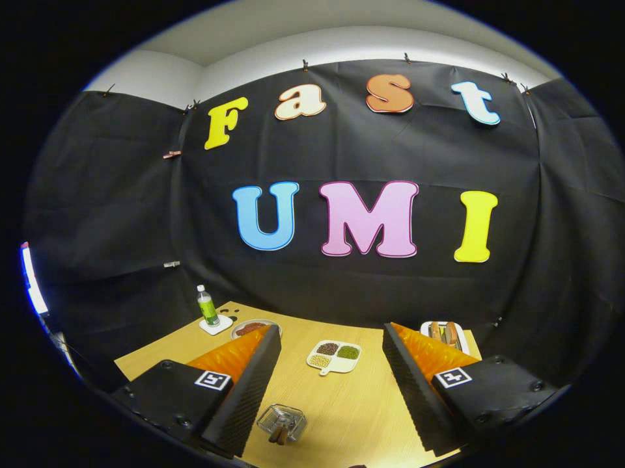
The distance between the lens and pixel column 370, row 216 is 69.6 cm.
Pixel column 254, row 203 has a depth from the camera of 86.0 cm.
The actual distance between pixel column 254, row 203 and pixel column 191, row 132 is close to 69.9 cm.
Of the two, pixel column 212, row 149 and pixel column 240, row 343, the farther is pixel column 212, row 149.
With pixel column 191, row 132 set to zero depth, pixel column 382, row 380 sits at -50.7 cm.
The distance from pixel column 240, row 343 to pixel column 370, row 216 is 64.6 cm.
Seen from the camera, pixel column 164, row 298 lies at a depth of 97.0 cm.
